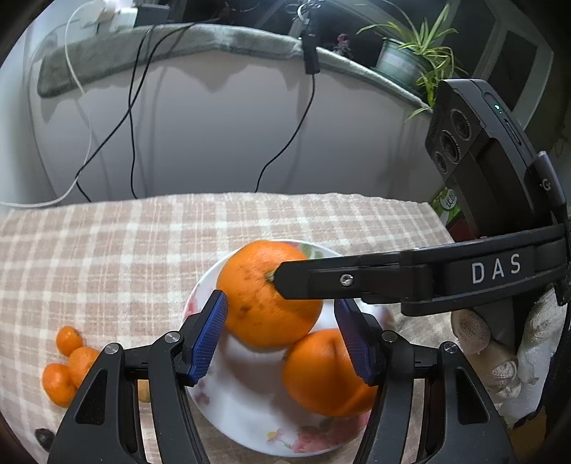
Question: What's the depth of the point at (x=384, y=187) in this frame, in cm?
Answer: Somewhere near 58.9 centimeters.

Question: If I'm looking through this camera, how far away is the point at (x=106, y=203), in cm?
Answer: Its depth is about 19.4 centimeters.

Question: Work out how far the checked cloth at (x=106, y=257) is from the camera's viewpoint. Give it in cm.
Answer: Approximately 16.3 centimeters.

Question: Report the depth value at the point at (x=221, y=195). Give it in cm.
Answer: Roughly 26.1 centimeters from the viewpoint.

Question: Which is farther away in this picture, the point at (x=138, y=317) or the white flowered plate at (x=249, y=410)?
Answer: the point at (x=138, y=317)

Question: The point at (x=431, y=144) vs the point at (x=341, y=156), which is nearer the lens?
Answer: The point at (x=431, y=144) sits closer.

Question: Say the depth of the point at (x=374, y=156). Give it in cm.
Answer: Its depth is about 47.7 centimeters.

